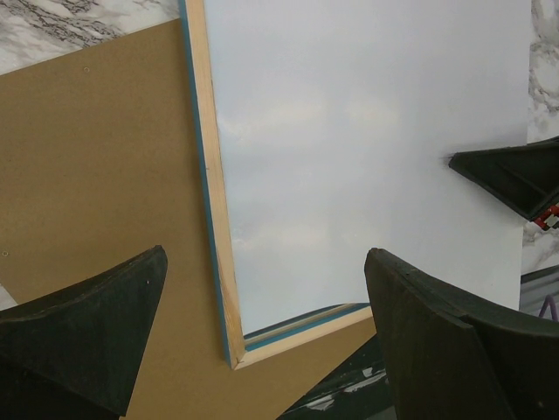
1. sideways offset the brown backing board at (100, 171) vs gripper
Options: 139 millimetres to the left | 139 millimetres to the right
139 millimetres to the left
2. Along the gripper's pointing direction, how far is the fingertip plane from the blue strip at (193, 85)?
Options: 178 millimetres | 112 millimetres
178 millimetres
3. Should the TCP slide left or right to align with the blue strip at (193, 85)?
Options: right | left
left
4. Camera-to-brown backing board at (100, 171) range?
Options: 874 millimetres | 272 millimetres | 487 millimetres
272 millimetres
